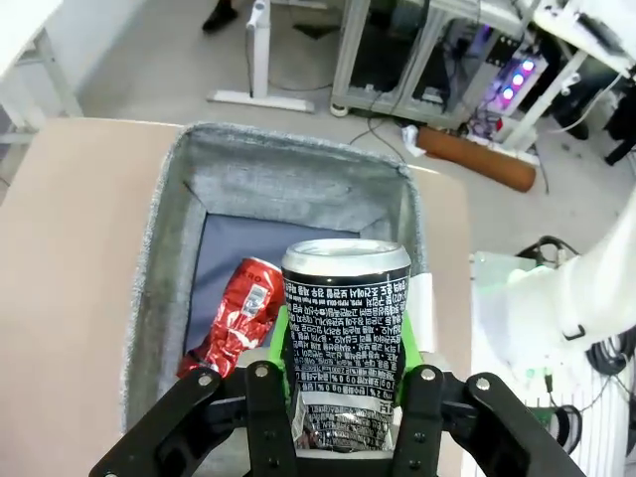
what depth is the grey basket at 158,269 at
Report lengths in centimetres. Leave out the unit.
27.9
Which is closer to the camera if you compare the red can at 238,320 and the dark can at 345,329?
dark can
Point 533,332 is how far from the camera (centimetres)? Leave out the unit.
41.6
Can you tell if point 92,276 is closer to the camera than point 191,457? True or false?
False.
